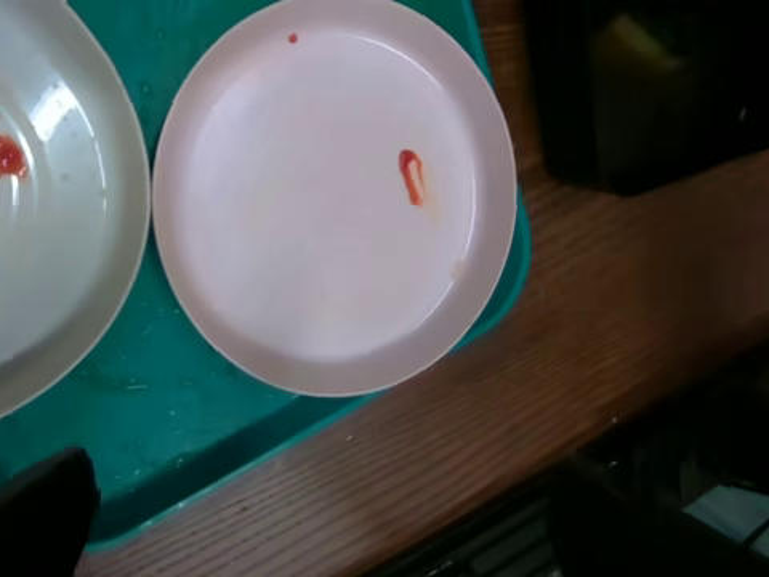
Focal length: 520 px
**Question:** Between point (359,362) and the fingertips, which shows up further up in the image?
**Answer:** point (359,362)

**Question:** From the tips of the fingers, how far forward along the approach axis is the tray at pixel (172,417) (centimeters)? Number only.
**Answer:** 12.6

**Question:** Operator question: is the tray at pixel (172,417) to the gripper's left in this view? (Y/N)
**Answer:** Y

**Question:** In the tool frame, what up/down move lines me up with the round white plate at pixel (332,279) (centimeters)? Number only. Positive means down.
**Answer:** 4.0

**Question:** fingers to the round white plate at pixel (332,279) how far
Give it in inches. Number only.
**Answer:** 6.9

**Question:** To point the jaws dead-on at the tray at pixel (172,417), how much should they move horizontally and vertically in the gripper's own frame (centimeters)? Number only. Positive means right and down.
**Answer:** [-7.1, 9.2]

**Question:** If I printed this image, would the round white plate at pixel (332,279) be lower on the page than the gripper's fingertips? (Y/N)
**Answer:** N

